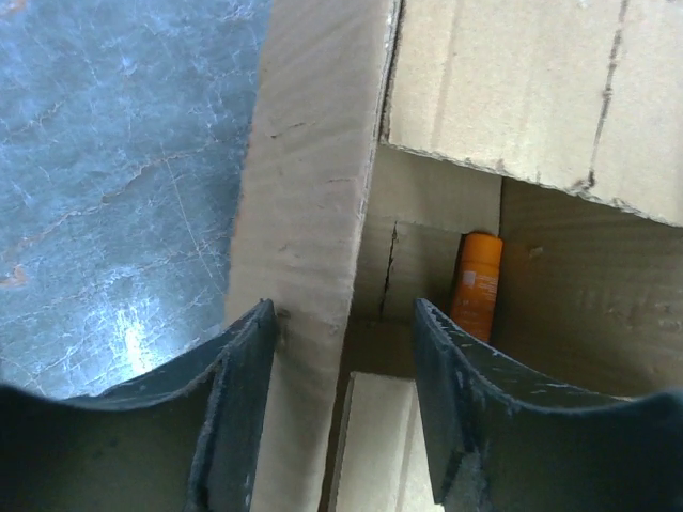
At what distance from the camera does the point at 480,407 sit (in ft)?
0.242

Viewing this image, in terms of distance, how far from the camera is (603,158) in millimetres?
147

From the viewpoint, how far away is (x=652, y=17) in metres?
0.151

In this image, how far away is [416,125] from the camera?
12.1 centimetres

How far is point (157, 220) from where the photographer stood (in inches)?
10.86

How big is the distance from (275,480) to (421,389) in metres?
0.056

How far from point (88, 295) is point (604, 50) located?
0.972 ft

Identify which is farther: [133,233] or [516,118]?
[133,233]

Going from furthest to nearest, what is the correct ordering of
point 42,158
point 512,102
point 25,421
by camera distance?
point 42,158 → point 512,102 → point 25,421

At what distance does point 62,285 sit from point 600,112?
297 millimetres

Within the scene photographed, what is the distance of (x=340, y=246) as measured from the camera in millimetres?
119

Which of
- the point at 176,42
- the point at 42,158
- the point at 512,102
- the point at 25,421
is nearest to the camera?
the point at 25,421

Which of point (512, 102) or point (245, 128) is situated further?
point (245, 128)

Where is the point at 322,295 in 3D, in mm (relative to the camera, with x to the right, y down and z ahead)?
(-6, 12, 124)

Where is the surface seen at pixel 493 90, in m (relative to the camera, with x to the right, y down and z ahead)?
(0.047, -0.052, 0.129)

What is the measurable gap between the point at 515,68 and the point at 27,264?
28.2cm

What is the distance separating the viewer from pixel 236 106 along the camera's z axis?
290 mm

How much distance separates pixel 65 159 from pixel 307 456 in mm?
241

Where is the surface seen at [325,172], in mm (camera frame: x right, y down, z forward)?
(-5, -26, 129)

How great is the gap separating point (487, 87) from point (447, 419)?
9.8 centimetres

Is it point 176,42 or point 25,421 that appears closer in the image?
point 25,421

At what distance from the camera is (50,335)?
0.258 metres

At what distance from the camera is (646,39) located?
15.2cm
